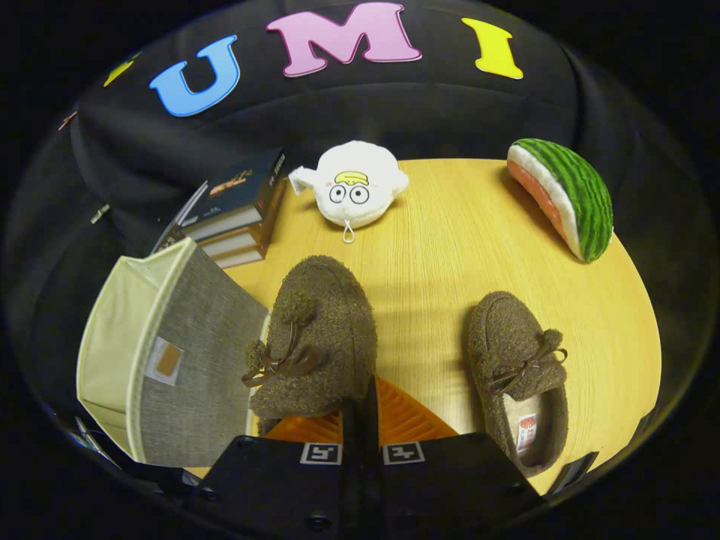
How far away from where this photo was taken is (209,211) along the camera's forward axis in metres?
0.347

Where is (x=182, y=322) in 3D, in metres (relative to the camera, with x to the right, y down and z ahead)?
(-0.156, 0.050, 0.171)

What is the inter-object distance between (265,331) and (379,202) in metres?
0.279

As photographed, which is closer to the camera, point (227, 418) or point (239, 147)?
point (227, 418)

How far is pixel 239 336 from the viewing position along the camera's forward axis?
0.836ft

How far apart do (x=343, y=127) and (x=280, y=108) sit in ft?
0.625

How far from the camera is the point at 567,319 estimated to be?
23.3cm

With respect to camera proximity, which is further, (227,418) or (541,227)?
(541,227)

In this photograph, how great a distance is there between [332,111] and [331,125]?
5.1cm

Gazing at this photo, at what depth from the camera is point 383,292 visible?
1.066 ft

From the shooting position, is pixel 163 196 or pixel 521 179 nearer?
pixel 521 179

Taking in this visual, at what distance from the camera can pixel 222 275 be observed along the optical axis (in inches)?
9.19

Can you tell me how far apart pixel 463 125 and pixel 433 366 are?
2.335ft

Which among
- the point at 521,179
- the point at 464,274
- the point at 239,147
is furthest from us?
the point at 239,147

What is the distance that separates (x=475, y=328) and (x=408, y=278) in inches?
5.46

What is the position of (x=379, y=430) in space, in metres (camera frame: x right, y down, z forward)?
(0.008, 0.073, 0.077)

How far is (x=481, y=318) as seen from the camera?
0.210 metres

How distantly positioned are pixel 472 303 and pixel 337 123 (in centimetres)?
61.6

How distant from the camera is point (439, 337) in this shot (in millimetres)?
268

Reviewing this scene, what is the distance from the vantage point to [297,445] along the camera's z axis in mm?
61

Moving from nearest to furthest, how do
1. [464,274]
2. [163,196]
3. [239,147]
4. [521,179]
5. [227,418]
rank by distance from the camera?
[227,418] → [464,274] → [521,179] → [239,147] → [163,196]

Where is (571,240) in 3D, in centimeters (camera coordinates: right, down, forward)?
(32.4, -5.7, 27.0)

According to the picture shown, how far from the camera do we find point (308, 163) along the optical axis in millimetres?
669
